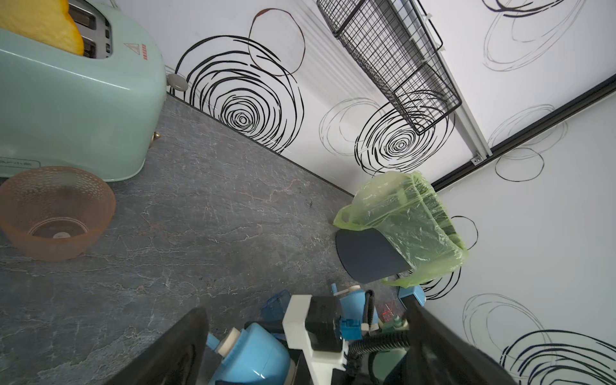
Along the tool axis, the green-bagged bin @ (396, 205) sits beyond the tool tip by 33.6 cm.
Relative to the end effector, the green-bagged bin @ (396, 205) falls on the right.
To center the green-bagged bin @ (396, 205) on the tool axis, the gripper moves 19.3 cm to the right and 13.7 cm down.
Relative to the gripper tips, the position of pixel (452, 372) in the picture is lower.
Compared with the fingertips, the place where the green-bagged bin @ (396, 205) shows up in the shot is higher.
